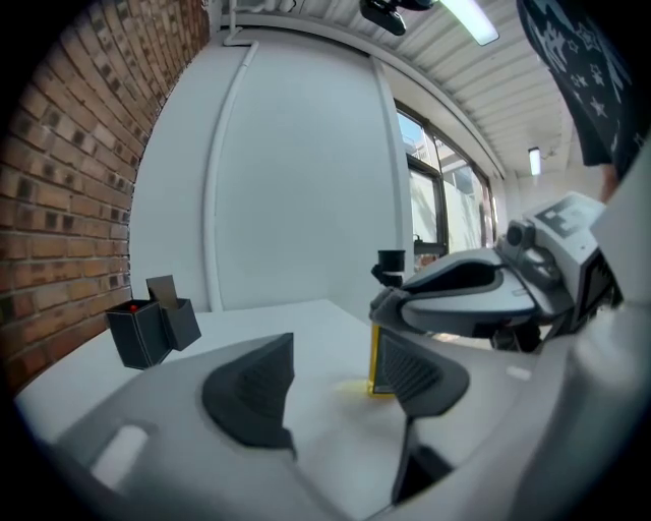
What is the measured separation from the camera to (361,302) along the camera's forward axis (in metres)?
0.73

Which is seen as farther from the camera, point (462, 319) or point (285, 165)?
point (285, 165)

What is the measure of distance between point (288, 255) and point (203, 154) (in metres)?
0.55

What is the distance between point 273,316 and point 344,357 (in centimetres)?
28.4

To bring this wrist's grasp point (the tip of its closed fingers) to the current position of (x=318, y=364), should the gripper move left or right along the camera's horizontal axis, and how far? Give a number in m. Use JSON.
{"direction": "left", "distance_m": 0.030}

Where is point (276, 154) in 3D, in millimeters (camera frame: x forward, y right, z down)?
(544, -228, -435)

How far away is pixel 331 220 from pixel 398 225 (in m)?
0.38

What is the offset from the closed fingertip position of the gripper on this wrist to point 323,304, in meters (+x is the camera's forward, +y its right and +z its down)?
(0.463, -0.034, 0.125)

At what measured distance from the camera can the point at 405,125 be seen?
1206mm

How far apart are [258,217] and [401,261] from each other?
541 mm

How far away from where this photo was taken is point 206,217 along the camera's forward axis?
449mm

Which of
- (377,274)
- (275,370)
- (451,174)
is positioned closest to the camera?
(275,370)

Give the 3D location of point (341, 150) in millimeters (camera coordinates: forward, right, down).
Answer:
(649, 50, -526)

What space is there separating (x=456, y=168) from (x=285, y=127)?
91.85 inches

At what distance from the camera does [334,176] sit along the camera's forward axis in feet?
2.11

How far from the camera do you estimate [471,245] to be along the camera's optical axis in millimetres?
1781

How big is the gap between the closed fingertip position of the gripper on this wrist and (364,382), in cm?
17.8

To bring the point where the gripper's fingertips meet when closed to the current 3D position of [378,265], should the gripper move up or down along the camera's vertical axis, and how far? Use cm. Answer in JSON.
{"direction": "up", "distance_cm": 4.6}

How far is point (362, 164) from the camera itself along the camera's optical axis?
2.280ft

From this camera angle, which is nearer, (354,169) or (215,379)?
(215,379)

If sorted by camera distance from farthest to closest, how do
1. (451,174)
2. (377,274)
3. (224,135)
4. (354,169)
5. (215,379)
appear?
(451,174) → (354,169) → (224,135) → (377,274) → (215,379)

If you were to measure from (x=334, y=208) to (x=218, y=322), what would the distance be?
61.1 cm

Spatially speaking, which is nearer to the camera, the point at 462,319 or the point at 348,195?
the point at 462,319

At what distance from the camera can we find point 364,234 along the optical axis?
0.71 m

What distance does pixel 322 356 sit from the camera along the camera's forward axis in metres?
0.27

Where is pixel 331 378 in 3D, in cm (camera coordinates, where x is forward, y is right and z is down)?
(21.4, 0.0, 19.7)

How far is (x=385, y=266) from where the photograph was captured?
0.17 m
